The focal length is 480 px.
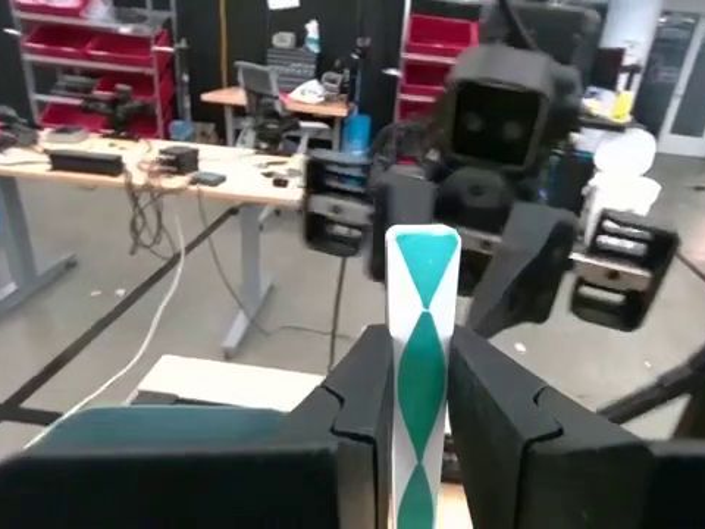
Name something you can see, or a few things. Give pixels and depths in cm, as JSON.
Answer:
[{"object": "held stretch", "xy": [420, 397], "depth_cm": 9.8}, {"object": "slim teal-and-white patterned utensil", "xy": [420, 310], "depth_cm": 9.6}]

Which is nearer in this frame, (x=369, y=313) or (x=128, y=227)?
(x=369, y=313)

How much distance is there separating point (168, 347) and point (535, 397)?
2400 millimetres

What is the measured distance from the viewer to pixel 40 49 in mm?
4428

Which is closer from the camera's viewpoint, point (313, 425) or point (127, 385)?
point (313, 425)

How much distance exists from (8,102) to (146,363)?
4.058 m

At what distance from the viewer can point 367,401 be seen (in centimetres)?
6.9

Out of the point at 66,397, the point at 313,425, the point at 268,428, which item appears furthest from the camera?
the point at 66,397

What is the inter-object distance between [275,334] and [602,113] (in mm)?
2894

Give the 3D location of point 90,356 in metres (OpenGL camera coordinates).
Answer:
(-1.174, -0.412, -2.179)

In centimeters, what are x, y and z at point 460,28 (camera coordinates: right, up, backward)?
(93.3, 203.1, -404.9)

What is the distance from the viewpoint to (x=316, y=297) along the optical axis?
9.107ft

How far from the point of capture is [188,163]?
205.8 cm

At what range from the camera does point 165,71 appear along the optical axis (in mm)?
4510

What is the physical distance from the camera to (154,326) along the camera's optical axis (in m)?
2.403

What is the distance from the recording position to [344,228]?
0.275 m

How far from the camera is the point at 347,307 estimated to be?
8.845ft

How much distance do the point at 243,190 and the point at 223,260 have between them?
125.7 cm
